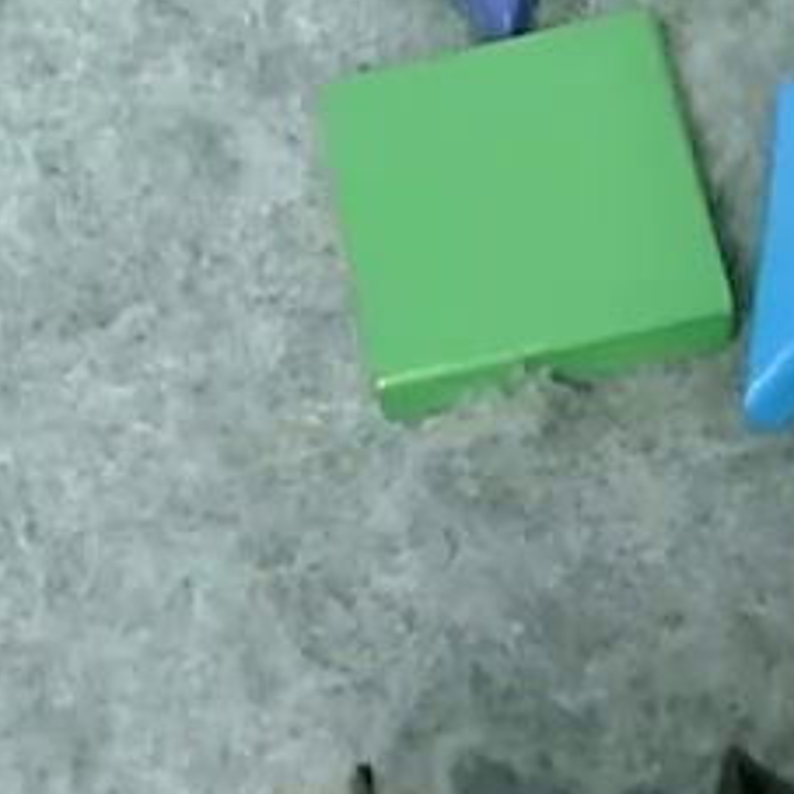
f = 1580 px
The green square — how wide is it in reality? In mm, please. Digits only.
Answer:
35
